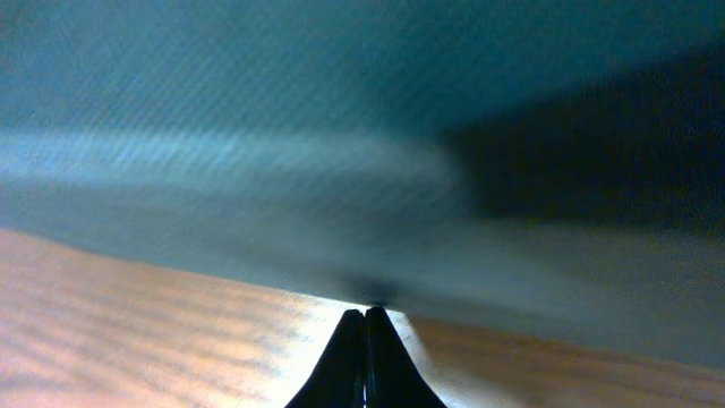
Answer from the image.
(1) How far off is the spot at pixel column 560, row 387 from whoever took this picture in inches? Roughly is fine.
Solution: 4
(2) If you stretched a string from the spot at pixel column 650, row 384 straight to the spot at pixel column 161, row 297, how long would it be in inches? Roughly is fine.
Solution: 7
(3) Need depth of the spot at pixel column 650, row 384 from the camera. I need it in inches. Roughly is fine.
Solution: 4
